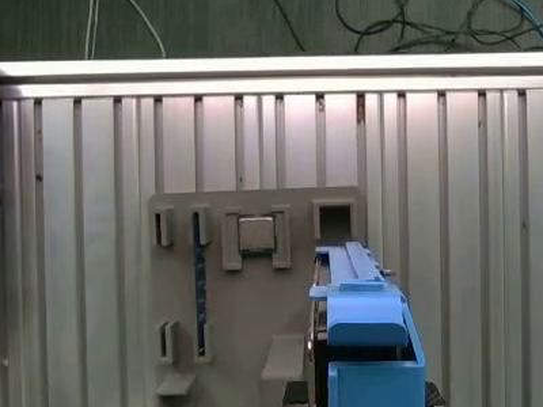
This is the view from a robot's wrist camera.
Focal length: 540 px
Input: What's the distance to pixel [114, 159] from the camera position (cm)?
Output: About 54.9 cm
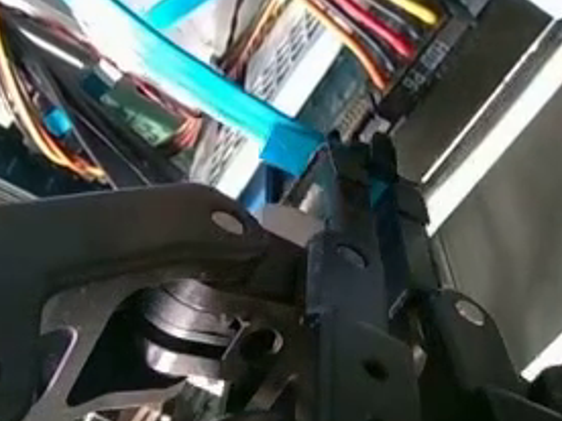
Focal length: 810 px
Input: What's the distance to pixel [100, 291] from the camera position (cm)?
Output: About 9.3 cm
